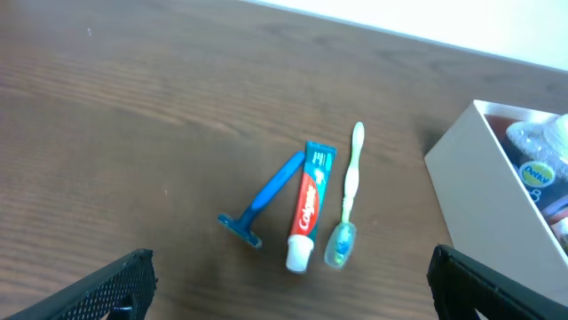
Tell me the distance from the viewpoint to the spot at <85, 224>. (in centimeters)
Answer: 22.9
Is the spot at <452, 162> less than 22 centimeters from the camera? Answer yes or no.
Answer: No
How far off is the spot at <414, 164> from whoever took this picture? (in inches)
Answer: 13.5
